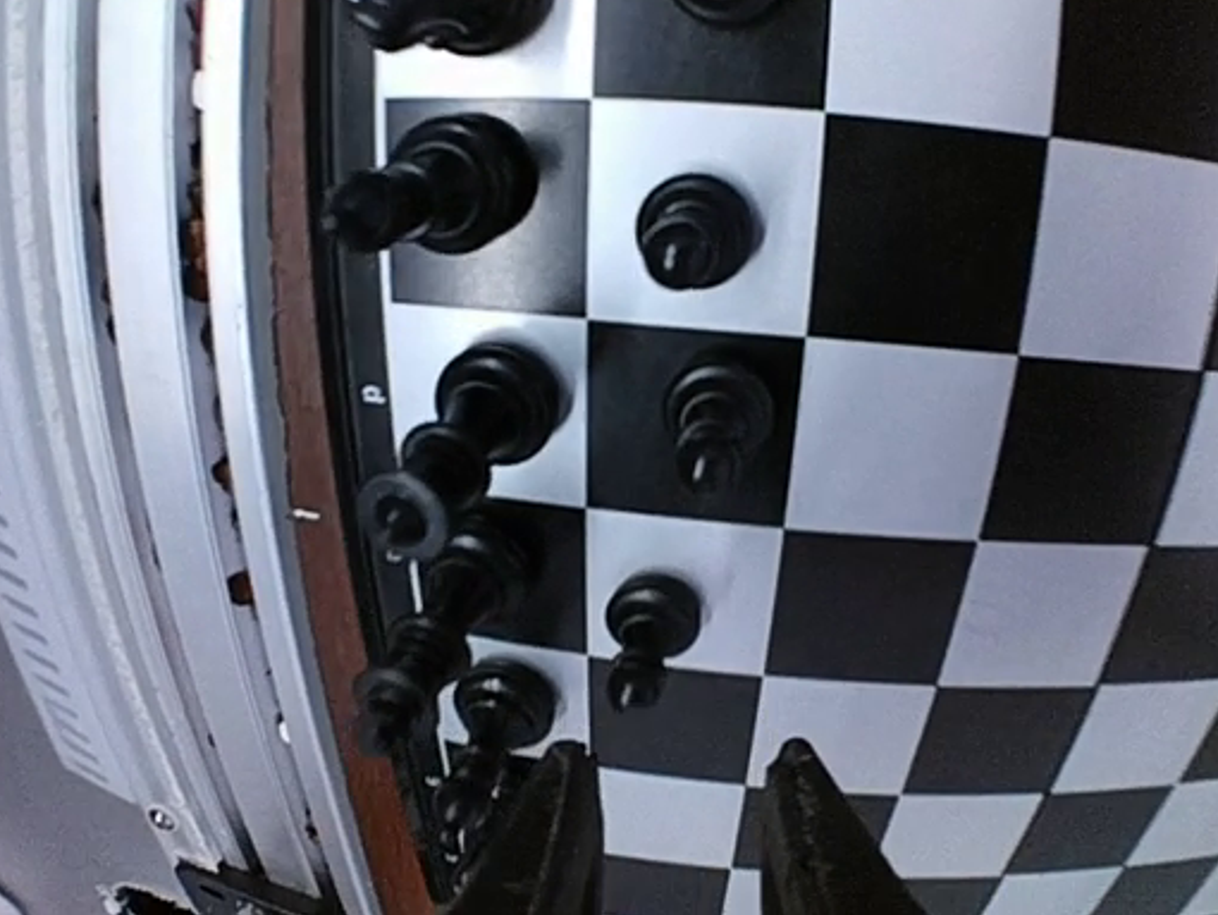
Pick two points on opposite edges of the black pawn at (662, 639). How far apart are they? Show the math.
Real size ≈ 1.4 cm
Edge pixels: (613, 642), (697, 637)
Size in the image = √((697 − 613)² + (642 − 637)²) = 84 px
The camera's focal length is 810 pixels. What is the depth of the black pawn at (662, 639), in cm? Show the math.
Distance from the camera = focal length × real size / size in the image = 810 × 1.4 / 84 = 13.5 cm
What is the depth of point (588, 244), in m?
0.114
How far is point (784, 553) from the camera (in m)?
0.125
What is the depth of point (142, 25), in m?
0.127
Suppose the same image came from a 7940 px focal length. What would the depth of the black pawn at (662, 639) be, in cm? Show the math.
Distance from the camera = focal length × real size / size in the image = 7940 × 1.4 / 84 = 132.3 cm
